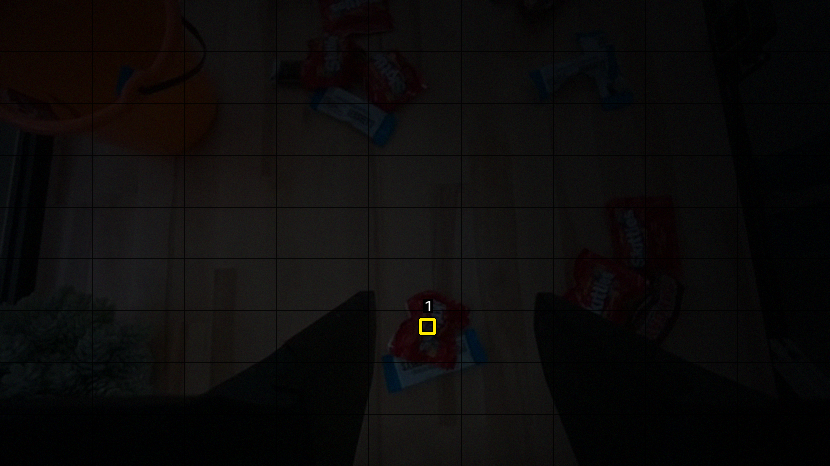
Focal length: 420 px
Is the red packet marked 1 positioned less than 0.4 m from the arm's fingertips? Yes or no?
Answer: yes
